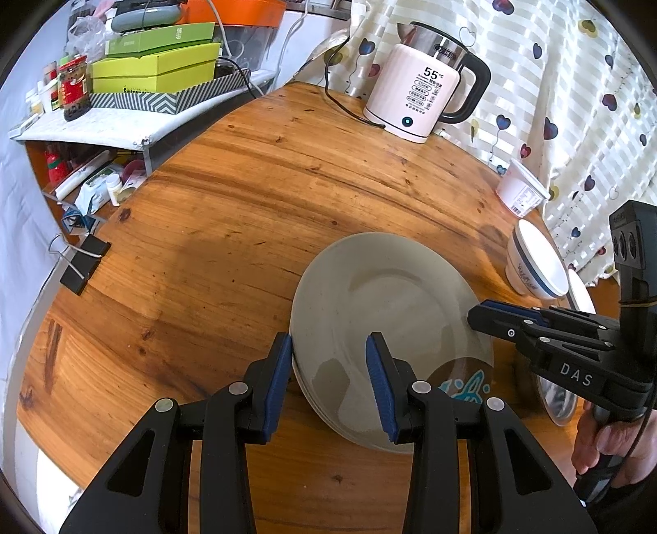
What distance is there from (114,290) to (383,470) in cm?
21.7

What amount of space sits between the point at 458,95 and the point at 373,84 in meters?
0.211

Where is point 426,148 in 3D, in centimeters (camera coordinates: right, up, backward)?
(19.9, 25.2, -42.8)

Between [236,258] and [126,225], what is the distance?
0.354 feet

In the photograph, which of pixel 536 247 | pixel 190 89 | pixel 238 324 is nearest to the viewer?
pixel 238 324

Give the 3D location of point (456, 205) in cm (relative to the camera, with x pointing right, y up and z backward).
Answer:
(18.9, 10.2, -32.4)

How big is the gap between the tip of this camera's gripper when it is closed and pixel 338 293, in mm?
32

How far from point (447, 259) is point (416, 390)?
0.205 m

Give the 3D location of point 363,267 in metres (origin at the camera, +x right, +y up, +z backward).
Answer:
(0.024, 0.005, -0.168)

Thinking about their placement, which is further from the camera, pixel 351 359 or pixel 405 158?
pixel 405 158

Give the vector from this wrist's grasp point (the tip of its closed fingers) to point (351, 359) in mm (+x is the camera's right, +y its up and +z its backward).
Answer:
(14, -12, -5)

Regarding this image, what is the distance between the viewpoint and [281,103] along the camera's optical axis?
35.9 centimetres

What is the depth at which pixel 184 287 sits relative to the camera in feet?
0.498

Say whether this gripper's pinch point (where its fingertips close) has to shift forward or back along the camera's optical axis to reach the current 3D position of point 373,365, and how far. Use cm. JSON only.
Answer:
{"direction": "back", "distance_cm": 3.1}

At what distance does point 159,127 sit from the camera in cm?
24.9

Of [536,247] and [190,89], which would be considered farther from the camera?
[190,89]

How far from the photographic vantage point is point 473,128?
509 millimetres

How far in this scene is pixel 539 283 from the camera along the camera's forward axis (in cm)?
20.6

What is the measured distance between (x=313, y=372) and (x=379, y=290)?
0.076m

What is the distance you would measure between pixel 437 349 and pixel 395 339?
32 millimetres

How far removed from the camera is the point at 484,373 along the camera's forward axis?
14.3cm

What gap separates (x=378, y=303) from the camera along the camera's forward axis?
16.4 cm

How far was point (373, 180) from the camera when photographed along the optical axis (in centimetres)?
28.5

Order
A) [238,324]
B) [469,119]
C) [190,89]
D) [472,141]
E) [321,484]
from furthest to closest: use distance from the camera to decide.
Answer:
[472,141], [469,119], [190,89], [238,324], [321,484]

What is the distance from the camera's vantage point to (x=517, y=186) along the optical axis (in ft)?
1.216

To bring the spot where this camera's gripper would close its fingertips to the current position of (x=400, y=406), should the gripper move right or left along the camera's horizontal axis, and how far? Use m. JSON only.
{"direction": "right", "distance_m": 0.023}

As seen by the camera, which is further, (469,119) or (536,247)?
(469,119)
